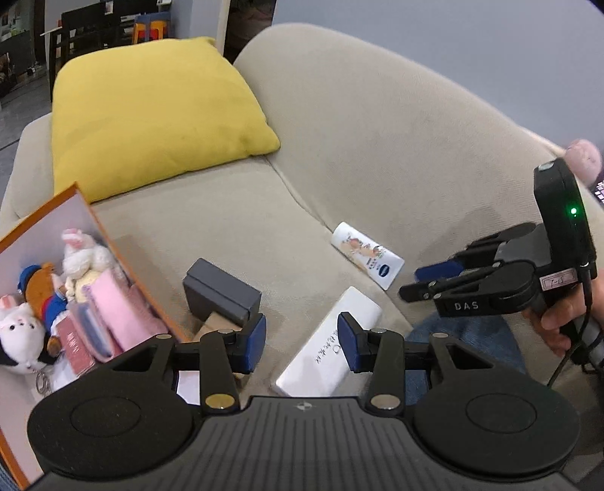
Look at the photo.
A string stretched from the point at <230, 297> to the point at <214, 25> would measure 200.6 cm.
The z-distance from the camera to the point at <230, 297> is 24.5 cm.
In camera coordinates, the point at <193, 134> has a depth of 41.8 cm.
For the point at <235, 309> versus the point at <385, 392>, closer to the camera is the point at <385, 392>.
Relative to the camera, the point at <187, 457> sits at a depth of 4.0 cm.
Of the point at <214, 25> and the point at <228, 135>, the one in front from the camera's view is the point at <228, 135>.
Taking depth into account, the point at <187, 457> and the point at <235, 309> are 20.2 cm apart.
